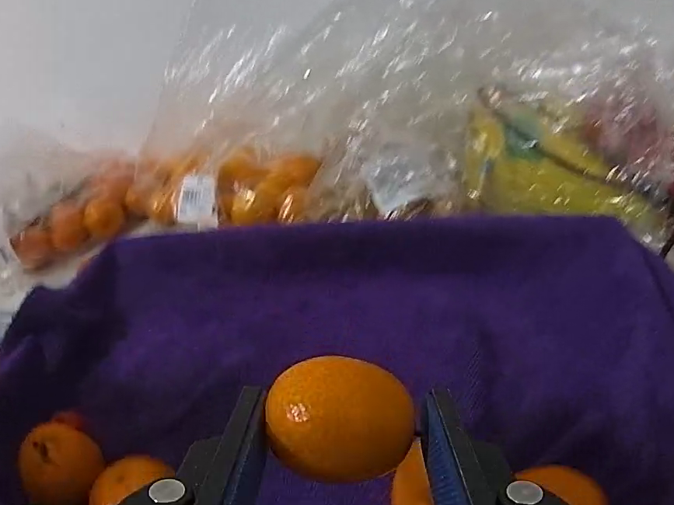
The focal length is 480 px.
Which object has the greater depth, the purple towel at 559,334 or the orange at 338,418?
The purple towel.

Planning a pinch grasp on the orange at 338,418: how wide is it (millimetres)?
~34 mm.

